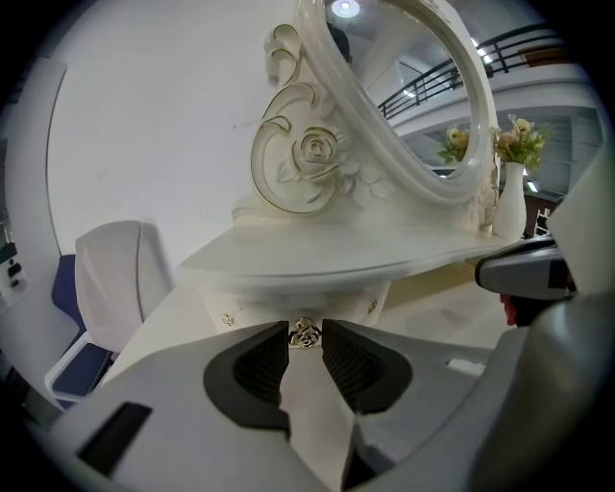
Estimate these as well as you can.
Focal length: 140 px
lens-to-spot at pixel <275, 349> distance - 8.1 cm.
sensor-to-spot at pixel <343, 305> distance - 11.2 cm.
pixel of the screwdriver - No screwdriver in view.
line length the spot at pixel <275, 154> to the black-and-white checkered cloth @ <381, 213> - Not in the image.
pixel of the drawer - <265, 310>
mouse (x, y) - Not in the image.
